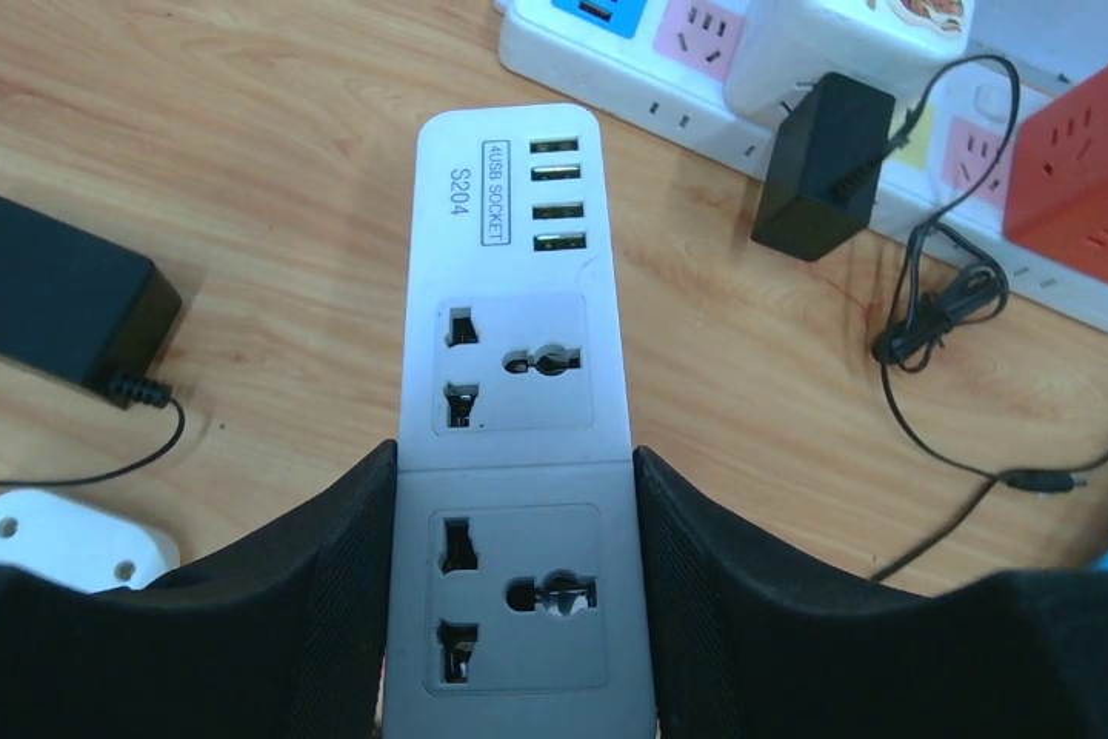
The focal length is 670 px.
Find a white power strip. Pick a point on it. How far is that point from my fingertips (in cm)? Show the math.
Where the fingertips would meet: pixel (521, 459), depth: about 14.9 cm
White power strip: pixel (519, 616), depth: about 12.3 cm
Forward = object depth - fingertip depth = 12.3 - 14.9 = -2.6 cm
Right of the fingertips: about 0.0 cm
Down from the fingertips: about 2.6 cm
Straight-line distance = sqrt(forward^2 + right^2 + down^2) = sqrt((-2.6)^2 + 0.0^2 + 2.6^2) = 3.7 cm
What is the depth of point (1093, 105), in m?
0.237
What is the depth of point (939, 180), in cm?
26.0
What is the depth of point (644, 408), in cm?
24.7
